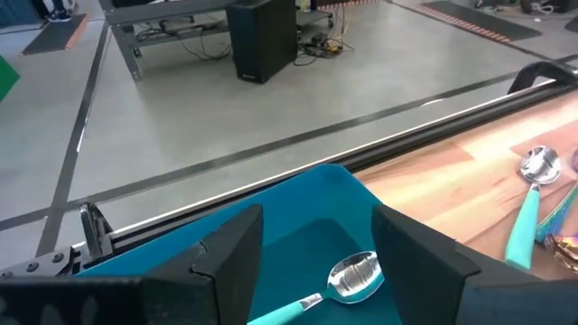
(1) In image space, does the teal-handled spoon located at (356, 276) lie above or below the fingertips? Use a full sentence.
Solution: In the photo, the teal-handled spoon located at (356, 276) is below the fingertips.
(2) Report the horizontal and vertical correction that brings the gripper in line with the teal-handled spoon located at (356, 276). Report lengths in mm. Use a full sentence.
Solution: The in-plane displacement between the gripper axis and the teal-handled spoon located at (356, 276) amounts to 46mm to the right and 123mm down.
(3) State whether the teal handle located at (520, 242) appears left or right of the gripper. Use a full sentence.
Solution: From the hand's current position, the teal handle located at (520, 242) is to the right.
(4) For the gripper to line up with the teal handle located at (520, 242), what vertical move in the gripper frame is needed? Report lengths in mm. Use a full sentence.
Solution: For the arm to point straight at the teal handle located at (520, 242), its up/down shift in the gripper's own frame is 107mm down.
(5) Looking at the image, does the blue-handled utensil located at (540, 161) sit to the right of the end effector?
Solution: yes
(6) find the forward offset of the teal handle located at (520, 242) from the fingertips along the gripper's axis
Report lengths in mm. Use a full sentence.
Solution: To be level with the teal handle located at (520, 242), the gripper must still advance 137mm.
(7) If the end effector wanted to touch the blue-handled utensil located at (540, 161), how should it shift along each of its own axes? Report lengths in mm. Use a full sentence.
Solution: Measured from the fingertips in the end effector's frame, the blue-handled utensil located at (540, 161) lies 288mm to the right, 59mm down and 233mm forward.
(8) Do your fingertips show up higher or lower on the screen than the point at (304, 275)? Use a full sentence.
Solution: In the photo, the fingertips appear higher than the point at (304, 275).
